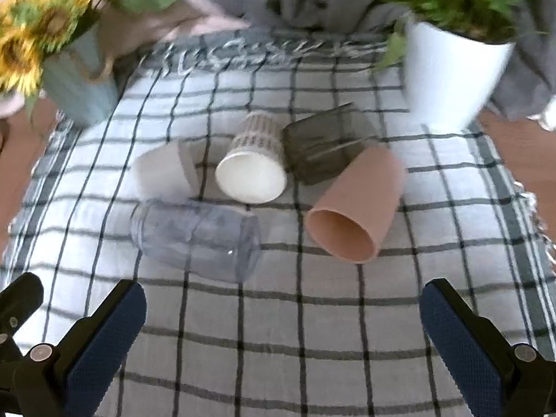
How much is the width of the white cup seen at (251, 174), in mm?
66

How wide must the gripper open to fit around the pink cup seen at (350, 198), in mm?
66

